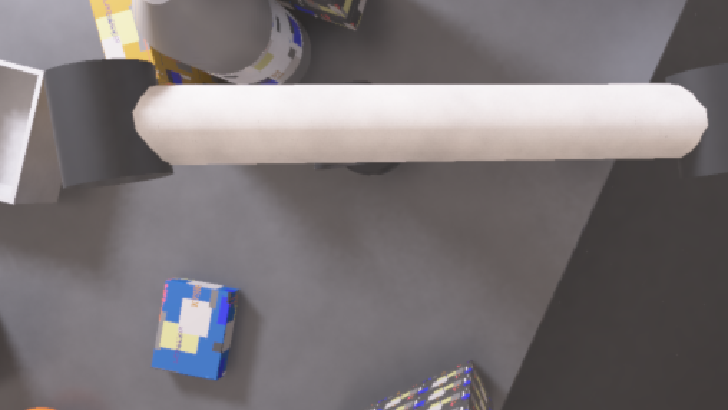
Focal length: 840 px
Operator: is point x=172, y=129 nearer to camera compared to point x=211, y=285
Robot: yes
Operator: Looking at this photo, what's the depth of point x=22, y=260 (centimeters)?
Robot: about 93.3 cm
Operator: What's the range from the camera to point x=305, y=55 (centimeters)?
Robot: about 86.1 cm
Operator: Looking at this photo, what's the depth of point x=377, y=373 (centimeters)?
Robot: about 88.0 cm
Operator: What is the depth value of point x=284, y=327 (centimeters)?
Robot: about 89.3 cm
